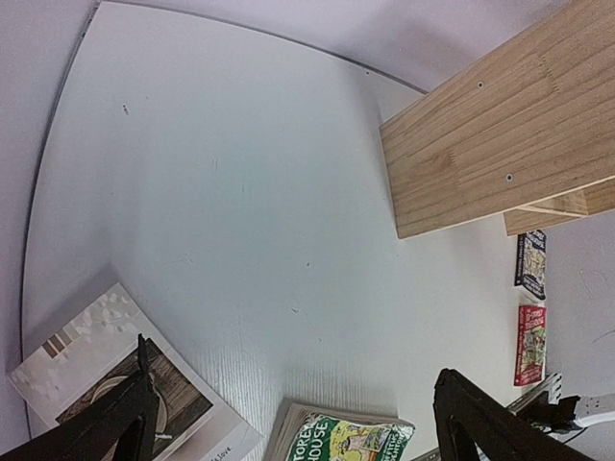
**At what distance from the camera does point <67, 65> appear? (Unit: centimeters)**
32.0 centimeters

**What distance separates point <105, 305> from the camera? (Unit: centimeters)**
26.3 centimeters

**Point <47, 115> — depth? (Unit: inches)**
11.8 inches

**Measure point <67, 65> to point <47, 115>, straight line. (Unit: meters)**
0.079 meters

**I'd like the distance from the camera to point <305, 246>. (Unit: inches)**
16.6 inches

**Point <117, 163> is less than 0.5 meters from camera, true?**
yes

